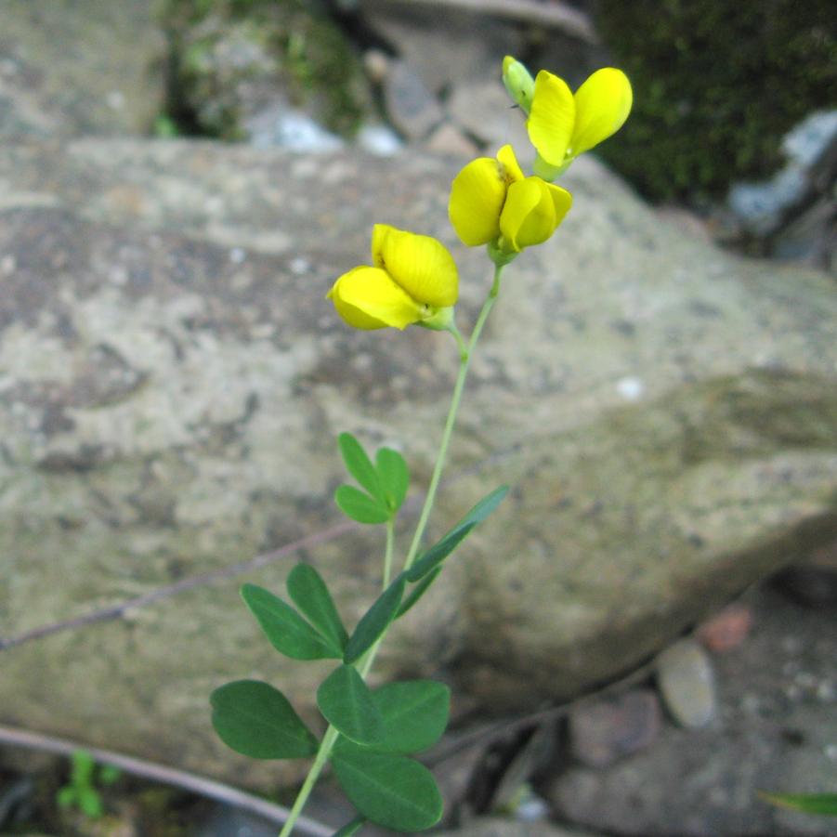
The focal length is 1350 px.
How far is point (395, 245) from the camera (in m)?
0.243
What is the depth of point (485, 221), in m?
0.243
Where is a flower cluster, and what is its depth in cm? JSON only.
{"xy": [487, 203], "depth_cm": 24.0}
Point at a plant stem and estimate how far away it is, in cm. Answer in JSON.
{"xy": [413, 548], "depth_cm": 25.0}
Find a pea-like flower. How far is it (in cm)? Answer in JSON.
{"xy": [399, 283], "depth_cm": 24.8}
